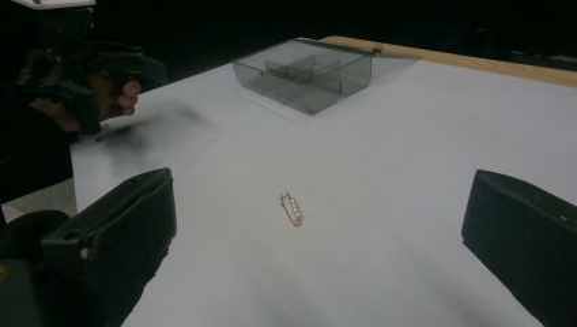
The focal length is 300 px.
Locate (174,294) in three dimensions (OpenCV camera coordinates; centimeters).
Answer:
(-7.7, 9.0, 20.0)

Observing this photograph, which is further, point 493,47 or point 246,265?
point 493,47

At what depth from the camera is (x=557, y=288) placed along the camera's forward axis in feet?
0.210

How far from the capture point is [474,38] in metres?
1.431

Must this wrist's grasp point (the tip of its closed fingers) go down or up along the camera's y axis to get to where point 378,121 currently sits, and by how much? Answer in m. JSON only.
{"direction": "up", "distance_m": 0.054}

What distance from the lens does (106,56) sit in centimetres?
34.1

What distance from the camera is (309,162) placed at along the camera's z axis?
297mm

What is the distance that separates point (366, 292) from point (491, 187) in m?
0.125

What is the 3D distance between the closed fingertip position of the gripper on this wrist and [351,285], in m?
0.107

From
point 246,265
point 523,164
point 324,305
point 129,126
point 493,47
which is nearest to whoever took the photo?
point 324,305

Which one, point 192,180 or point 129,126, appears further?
point 129,126

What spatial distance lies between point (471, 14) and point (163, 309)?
1697 mm

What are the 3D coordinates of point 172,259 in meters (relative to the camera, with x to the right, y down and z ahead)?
(-0.088, 0.073, 0.225)

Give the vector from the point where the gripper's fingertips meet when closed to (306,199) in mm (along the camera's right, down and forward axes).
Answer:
(7, 25, 143)

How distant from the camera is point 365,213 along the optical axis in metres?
0.233

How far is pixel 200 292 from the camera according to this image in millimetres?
199

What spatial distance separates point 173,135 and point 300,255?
259 millimetres

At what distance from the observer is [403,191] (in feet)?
0.806

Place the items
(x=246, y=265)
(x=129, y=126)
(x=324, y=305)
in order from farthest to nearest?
(x=129, y=126), (x=246, y=265), (x=324, y=305)

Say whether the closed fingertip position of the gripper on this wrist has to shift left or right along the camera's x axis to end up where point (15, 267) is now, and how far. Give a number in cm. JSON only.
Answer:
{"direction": "left", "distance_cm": 5.5}

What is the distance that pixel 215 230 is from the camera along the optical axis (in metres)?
0.242

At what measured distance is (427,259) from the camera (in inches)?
7.59

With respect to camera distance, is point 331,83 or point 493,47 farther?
point 493,47

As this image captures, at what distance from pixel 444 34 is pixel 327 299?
1581 mm

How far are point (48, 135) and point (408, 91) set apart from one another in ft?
1.581

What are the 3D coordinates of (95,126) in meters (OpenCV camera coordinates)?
(-0.254, -0.049, 0.388)

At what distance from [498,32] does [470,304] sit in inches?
68.67
